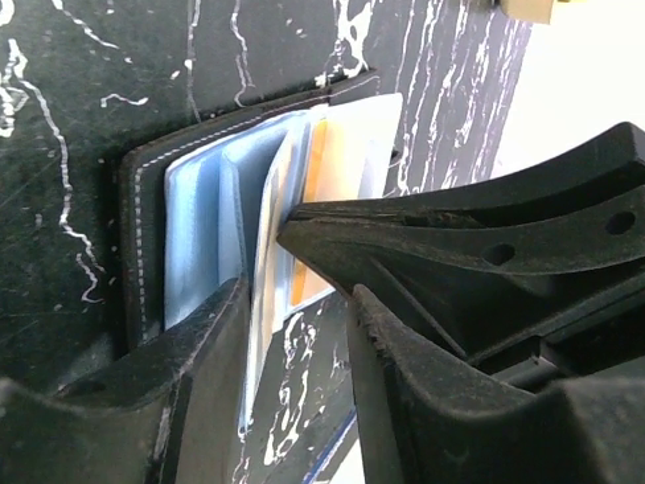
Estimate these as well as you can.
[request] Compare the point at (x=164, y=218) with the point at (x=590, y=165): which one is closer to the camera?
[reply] point at (x=164, y=218)
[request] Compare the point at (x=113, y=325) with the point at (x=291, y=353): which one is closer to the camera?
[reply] point at (x=113, y=325)
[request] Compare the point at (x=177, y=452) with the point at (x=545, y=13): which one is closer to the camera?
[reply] point at (x=177, y=452)
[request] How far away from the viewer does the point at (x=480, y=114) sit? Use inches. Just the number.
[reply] 19.8
